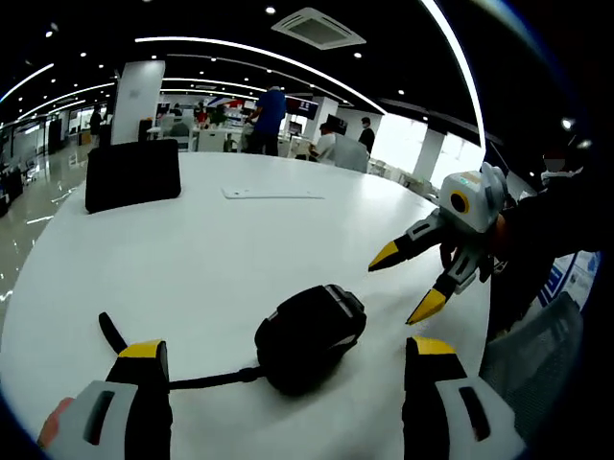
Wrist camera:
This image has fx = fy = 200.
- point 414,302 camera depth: 284 mm.
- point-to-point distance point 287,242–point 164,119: 2853 mm.
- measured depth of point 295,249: 329 mm.
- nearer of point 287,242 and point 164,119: Point 287,242.
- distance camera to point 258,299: 225 mm.
